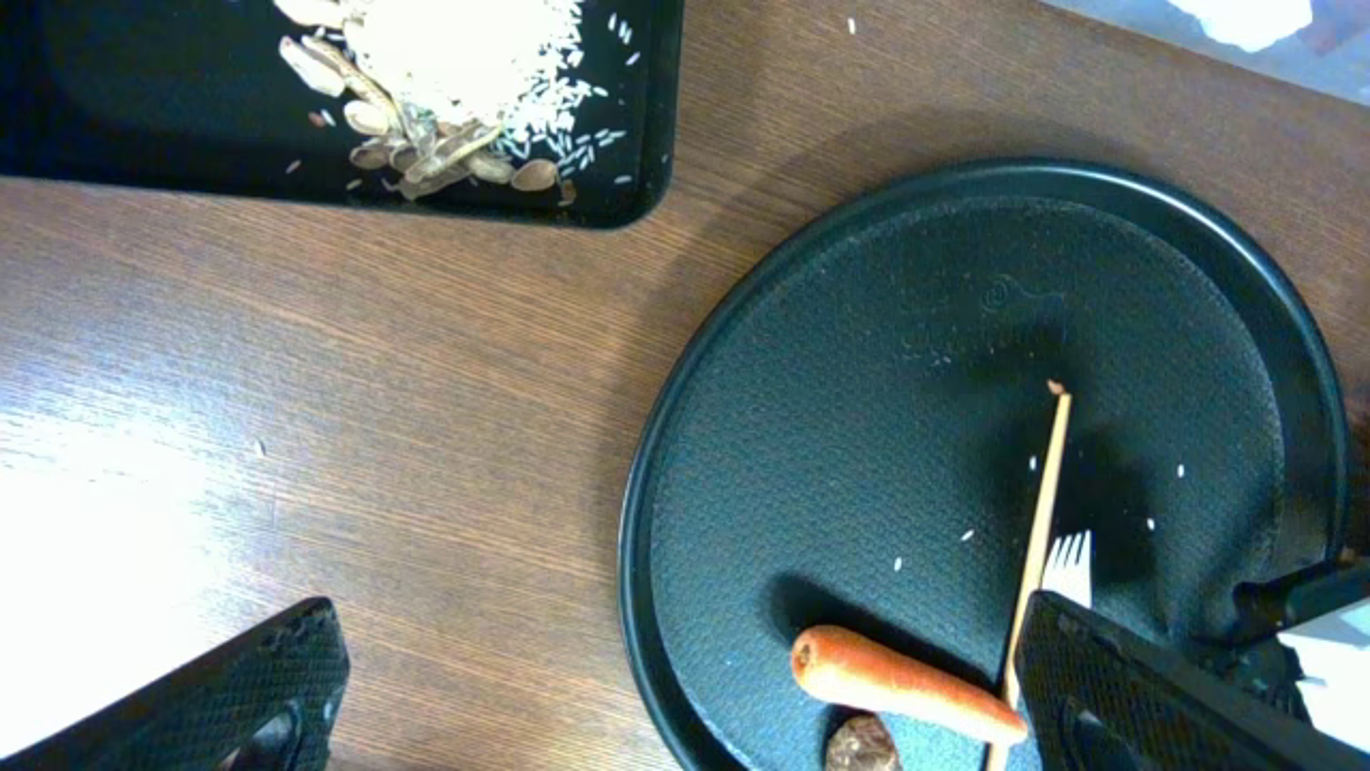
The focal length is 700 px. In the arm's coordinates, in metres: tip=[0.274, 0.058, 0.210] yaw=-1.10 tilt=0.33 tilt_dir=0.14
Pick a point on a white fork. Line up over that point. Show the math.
White fork: pixel (1073, 547)
Spot straight below the gripper: (630, 389)
Error right in the image ≈ 0.225 m
Error up in the image ≈ -0.083 m
Image right, in the arm's axes = (cos(yaw), sin(yaw)) = (cos(-1.10), sin(-1.10)) = (0.454, -0.891)
Image up, in the arm's axes = (-sin(yaw), cos(yaw)) = (0.891, 0.454)
Move = error right * image right + error up * image up = 0.225 * (0.454, -0.891) + (-0.083) * (0.891, 0.454) = (0.028, -0.238) m
Target = tip + move = (0.274, 0.058) + (0.028, -0.238) = (0.302, -0.180) m
Length of the move = sqrt(0.028^2 + (-0.238)^2) = 0.240 m
Lined up to begin with (within 0.02 m)? 0.240 >= 0.02, so no
